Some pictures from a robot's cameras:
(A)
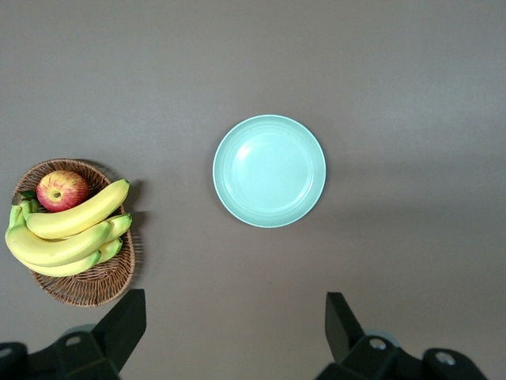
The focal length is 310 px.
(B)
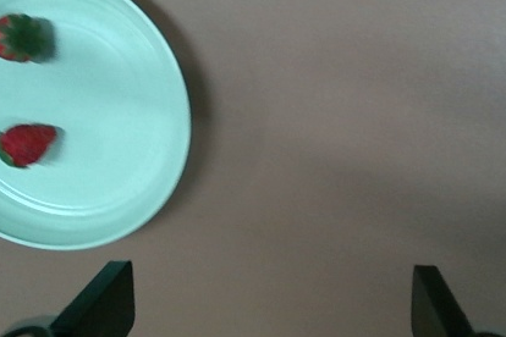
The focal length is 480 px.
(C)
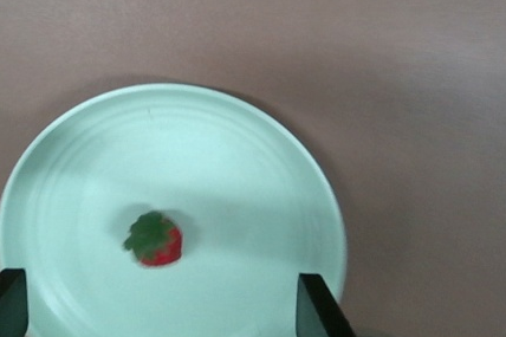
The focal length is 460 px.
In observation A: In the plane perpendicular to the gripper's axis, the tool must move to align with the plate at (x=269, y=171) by 3.4 cm to the right and 6.9 cm up.
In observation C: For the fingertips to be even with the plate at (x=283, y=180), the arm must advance 10.2 cm.
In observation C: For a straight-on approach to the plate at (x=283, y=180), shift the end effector 6.3 cm to the right and 2.2 cm up.
